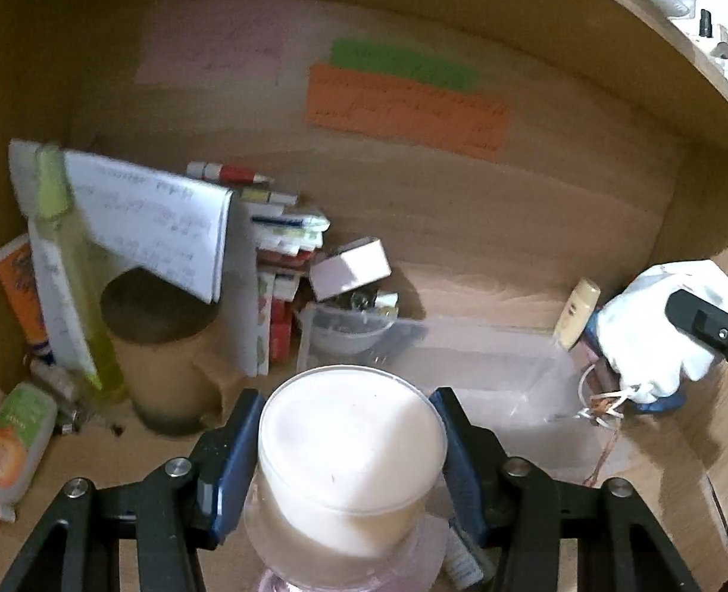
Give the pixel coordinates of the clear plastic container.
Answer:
[491,371]

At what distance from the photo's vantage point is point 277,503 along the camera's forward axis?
0.087 meters

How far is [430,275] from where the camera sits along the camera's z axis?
0.416m

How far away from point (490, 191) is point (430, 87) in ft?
0.429

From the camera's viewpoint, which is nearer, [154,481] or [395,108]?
[154,481]

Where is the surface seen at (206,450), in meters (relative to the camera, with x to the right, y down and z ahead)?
(-0.040, 0.040, 0.082)

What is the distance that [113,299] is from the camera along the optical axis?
19.1 cm

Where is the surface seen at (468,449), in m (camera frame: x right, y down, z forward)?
(0.027, 0.039, 0.086)

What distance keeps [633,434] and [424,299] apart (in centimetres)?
31.1

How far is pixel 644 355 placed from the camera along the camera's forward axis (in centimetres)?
33.4

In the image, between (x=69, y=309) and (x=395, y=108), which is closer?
(x=69, y=309)

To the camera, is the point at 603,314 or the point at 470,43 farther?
the point at 603,314

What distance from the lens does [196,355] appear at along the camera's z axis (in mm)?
198

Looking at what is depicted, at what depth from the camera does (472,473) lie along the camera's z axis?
7.7 centimetres

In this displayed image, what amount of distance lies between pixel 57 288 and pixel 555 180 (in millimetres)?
489

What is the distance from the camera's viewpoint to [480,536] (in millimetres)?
63

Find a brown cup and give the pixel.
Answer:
[164, 348]

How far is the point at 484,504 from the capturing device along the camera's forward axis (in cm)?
6.7

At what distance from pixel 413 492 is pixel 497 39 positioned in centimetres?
36.4
